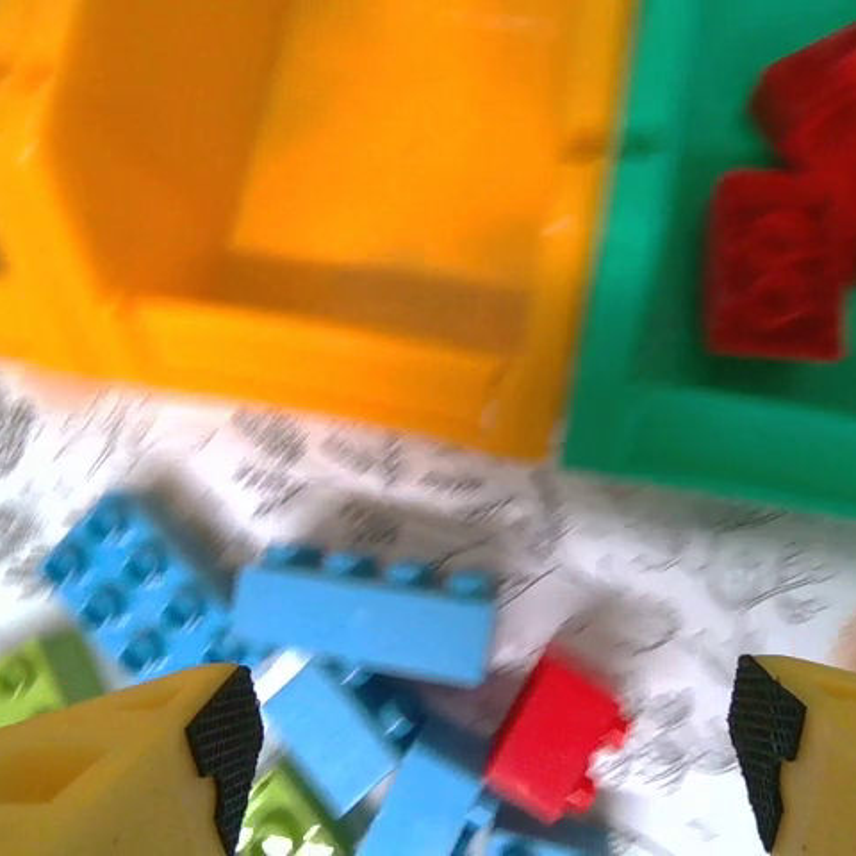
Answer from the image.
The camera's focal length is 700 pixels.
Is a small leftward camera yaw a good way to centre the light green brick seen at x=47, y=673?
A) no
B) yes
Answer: B
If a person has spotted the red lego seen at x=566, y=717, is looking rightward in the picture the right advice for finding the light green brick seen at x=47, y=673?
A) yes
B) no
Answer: B
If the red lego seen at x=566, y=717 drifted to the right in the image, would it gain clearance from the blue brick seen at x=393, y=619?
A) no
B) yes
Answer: B
